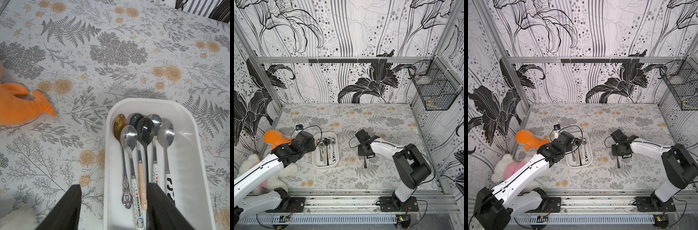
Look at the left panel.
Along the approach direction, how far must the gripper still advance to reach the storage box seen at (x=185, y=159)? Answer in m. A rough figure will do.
0.13 metres
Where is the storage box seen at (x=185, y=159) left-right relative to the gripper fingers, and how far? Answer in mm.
Right 144 millimetres
